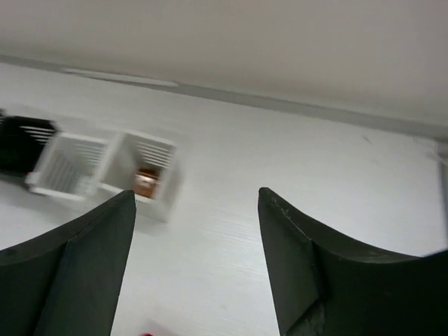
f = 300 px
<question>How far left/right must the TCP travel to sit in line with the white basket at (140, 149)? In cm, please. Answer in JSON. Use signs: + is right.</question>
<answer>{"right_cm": -8.8}</answer>
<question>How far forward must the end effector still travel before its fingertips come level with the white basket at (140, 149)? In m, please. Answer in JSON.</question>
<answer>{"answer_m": 0.200}</answer>
